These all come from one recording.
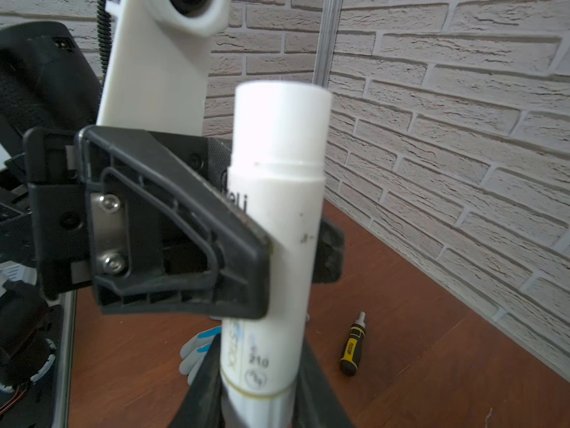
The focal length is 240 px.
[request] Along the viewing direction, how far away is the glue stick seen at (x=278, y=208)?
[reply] 52 mm
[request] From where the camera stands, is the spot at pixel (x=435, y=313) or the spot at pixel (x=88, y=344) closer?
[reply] the spot at pixel (x=88, y=344)
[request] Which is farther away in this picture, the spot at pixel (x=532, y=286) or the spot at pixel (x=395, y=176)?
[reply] the spot at pixel (x=395, y=176)
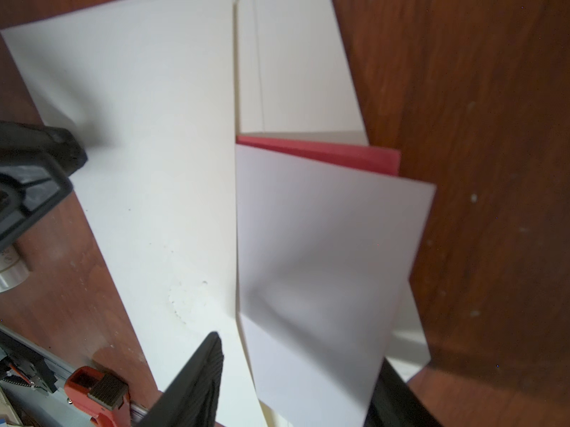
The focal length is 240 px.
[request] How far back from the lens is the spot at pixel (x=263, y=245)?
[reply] 85 mm
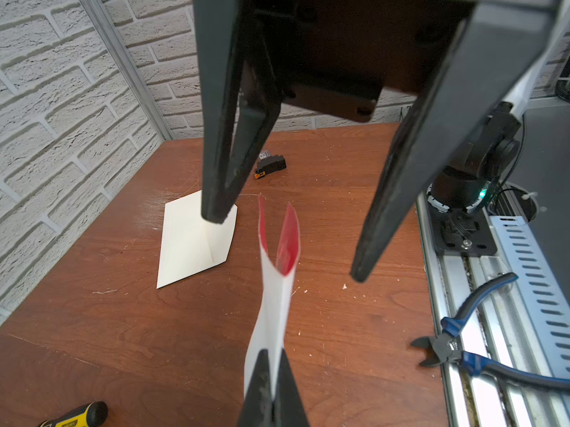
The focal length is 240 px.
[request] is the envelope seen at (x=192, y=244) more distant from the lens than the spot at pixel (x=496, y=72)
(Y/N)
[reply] Y
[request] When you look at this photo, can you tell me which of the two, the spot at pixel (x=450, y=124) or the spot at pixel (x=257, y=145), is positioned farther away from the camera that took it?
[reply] the spot at pixel (x=257, y=145)
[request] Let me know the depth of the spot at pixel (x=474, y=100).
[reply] 69 mm
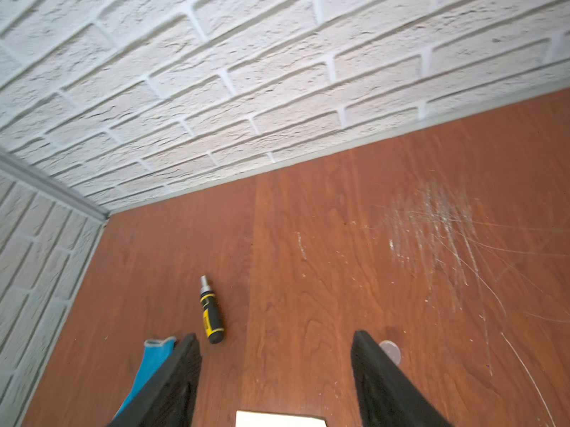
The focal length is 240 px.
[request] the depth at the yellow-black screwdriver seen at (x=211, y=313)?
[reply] 403 mm
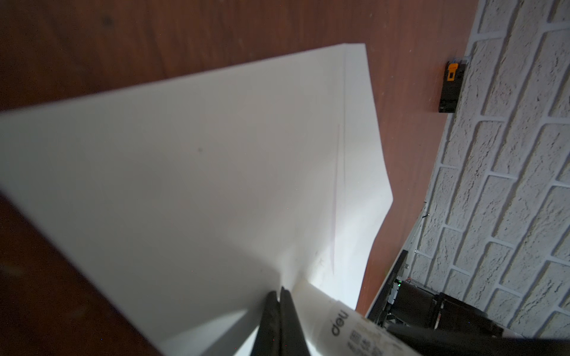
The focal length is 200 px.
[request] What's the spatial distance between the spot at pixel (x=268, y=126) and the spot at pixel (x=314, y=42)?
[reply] 38 mm
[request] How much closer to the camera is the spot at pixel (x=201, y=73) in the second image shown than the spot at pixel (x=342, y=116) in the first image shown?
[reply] 675 mm
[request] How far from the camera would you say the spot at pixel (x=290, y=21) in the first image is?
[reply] 621 mm
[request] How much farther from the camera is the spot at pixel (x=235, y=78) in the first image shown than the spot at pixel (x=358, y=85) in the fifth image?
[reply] 492 mm
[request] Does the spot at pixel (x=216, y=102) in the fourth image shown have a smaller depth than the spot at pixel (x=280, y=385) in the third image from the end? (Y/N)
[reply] N
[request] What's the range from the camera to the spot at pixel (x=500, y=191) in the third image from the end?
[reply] 404 mm
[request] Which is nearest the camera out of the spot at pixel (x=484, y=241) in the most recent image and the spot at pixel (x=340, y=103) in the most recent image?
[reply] the spot at pixel (x=340, y=103) in the most recent image
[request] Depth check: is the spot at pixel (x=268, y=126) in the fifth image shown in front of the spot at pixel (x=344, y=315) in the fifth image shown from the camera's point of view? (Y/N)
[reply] Y
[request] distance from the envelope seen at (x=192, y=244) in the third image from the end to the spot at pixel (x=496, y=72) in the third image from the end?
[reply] 459 mm
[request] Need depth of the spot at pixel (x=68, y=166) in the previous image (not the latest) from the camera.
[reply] 598 mm
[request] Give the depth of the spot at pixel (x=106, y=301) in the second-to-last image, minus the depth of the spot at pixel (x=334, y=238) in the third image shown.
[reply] 144 mm
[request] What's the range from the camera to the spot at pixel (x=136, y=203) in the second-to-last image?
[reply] 720 mm
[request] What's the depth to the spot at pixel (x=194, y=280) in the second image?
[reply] 115 mm
